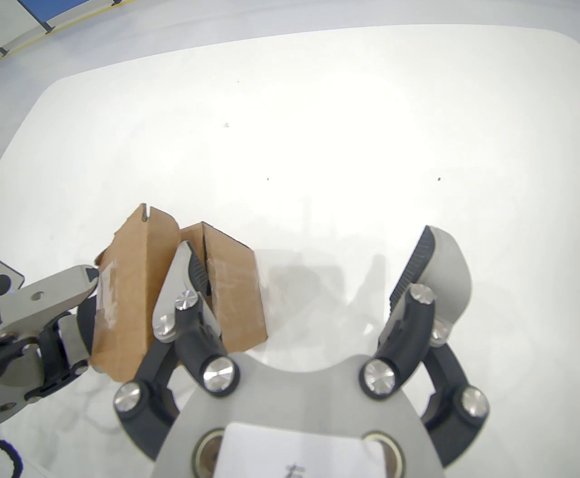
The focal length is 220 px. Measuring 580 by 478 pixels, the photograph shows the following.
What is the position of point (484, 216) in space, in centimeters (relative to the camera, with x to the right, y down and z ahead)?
(16.2, -1.4, 18.6)

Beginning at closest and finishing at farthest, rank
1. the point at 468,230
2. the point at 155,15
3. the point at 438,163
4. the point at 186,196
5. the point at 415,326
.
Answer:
the point at 415,326
the point at 468,230
the point at 438,163
the point at 186,196
the point at 155,15

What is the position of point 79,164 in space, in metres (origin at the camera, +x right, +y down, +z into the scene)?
(-0.334, -0.104, 0.309)

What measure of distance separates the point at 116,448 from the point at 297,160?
32.3 cm

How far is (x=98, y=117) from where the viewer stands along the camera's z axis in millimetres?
342

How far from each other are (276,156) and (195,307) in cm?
20.1

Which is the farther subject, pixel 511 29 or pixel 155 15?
pixel 155 15

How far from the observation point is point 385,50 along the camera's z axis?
273 mm

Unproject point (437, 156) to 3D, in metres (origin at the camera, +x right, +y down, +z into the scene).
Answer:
(0.138, -0.074, 0.212)

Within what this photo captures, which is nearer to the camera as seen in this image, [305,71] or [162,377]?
[162,377]

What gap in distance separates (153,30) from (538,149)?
292.2cm

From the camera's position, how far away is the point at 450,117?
8.84 inches

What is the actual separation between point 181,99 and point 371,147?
283mm

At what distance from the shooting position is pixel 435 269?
0.269 feet

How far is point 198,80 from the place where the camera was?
31.9cm

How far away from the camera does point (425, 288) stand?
3.12 inches

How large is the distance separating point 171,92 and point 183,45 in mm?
1988

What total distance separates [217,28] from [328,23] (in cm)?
91.1

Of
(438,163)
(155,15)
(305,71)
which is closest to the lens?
(438,163)

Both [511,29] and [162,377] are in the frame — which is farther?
[511,29]

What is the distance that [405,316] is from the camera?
7.6 centimetres

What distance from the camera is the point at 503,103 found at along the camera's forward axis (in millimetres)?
219

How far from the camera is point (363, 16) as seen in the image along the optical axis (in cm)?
137.0
